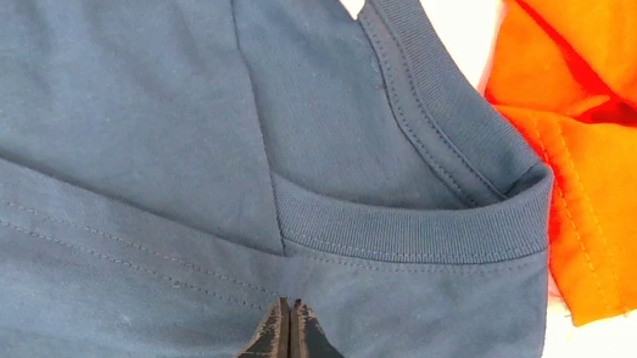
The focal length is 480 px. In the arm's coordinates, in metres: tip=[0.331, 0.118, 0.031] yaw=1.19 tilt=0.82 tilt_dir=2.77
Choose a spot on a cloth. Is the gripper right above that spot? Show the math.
Cloth: at (590, 60)
Where the gripper would land: (292, 306)
Gap right in the picture: about 0.097 m
Gap up in the picture: about 0.082 m
Picture right, in the arm's axes = (cos(yaw), sin(yaw)) = (cos(1.19), sin(1.19)) = (0.372, 0.928)
Picture up, in the arm's axes = (-sin(yaw), cos(yaw)) = (-0.928, 0.372)
Move = gap right * picture right + gap up * picture up = 0.097 * (0.372, 0.928) + 0.082 * (-0.928, 0.372) = (-0.040, 0.121) m
Goal = tip + move = (0.331, 0.118) + (-0.040, 0.121) = (0.291, 0.239) m
Length of the move = sqrt((-0.040)^2 + 0.121^2) = 0.127 m
Lined up (within 0.02 m)? 0.127 >= 0.02, so no
